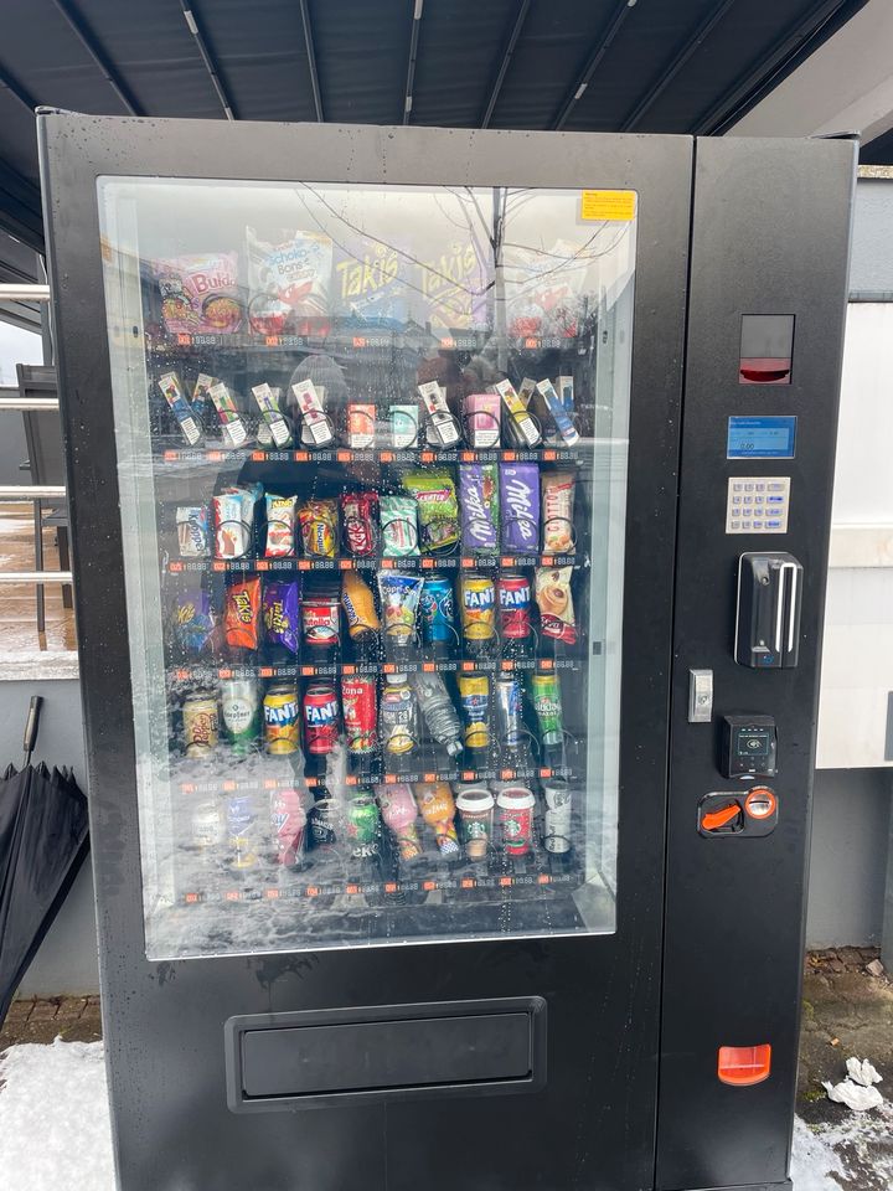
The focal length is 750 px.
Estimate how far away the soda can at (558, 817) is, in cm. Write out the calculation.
Endpoints: (558, 781), (558, 855)
True size ≈ 15.9 cm
Size in the image = 855 - 781 = 74 px
Distance from the camera = focal length × true size / size in the image = 750 × 15.9 / 74 = 161.1 cm
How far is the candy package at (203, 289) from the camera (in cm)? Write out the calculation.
Endpoints: (160, 298), (242, 298)
True size ≈ 15.7 cm
Size in the image = 242 - 160 = 82 px
Distance from the camera = focal length × true size / size in the image = 750 × 15.7 / 82 = 143.6 cm
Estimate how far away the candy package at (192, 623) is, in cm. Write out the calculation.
Endpoints: (199, 592), (199, 655)
True size ≈ 12.5 cm
Size in the image = 655 - 592 = 63 px
Distance from the camera = focal length × true size / size in the image = 750 × 12.5 / 63 = 148.8 cm
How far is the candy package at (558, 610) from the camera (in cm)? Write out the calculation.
Endpoints: (552, 566), (558, 642)
True size ≈ 16.4 cm
Size in the image = √((558 - 552)² + (642 - 566)²) = 76 px
Distance from the camera = focal length × true size / size in the image = 750 × 16.4 / 76 = 161.8 cm
